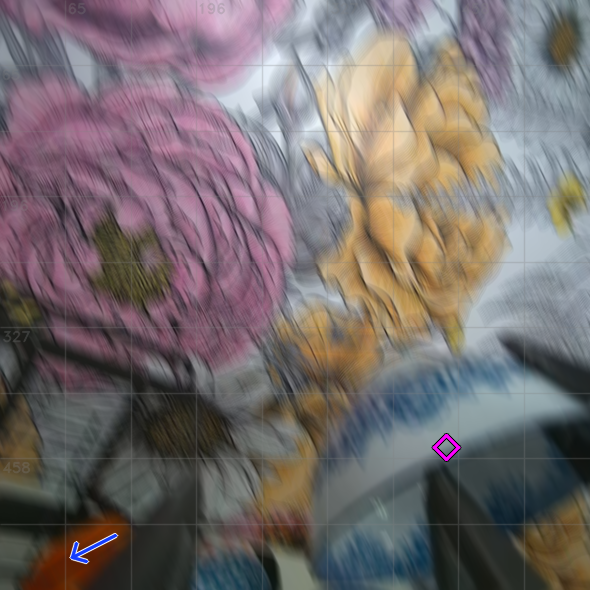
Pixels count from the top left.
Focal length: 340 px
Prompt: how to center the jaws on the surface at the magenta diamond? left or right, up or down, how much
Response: 0.036 m to the right, then 0.013 m up.

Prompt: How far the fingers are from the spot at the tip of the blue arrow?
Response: About 0.348 m.

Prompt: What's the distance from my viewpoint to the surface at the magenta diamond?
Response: About 0.091 m.

